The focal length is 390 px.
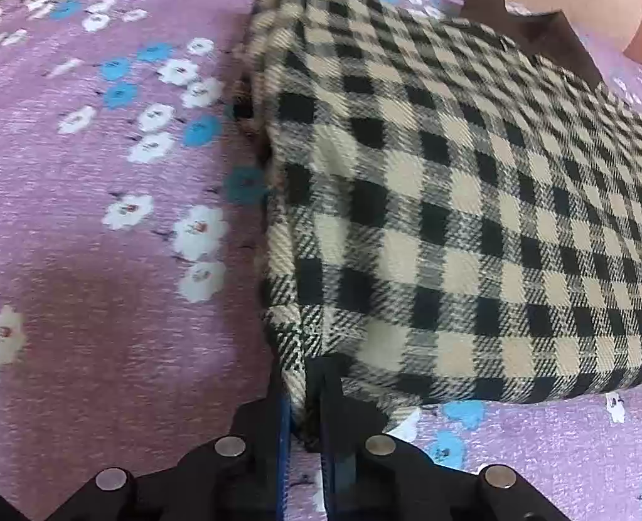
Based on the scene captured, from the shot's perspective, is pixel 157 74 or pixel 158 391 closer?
pixel 158 391

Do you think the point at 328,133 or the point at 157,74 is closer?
the point at 328,133

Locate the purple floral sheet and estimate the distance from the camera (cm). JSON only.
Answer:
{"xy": [56, 290], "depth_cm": 13.5}

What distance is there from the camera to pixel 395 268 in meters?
0.12

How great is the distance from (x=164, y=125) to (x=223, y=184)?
5.2 centimetres

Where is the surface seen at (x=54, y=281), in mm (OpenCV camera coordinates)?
(-113, 8, 136)

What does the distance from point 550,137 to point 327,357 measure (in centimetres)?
19.2

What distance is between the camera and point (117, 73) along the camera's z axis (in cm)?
19.5

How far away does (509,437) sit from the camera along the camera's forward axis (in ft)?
0.48

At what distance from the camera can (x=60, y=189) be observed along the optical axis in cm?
15.5

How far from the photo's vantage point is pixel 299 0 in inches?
6.84

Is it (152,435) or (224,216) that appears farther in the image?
(224,216)

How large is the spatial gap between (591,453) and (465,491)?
0.492 feet

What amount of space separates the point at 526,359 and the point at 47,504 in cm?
18.8

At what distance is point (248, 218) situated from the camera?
0.558ft

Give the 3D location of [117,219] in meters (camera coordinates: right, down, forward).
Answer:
(-0.091, -0.019, 0.155)

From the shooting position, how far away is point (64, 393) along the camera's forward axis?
0.388 feet

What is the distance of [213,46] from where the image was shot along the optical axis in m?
0.22
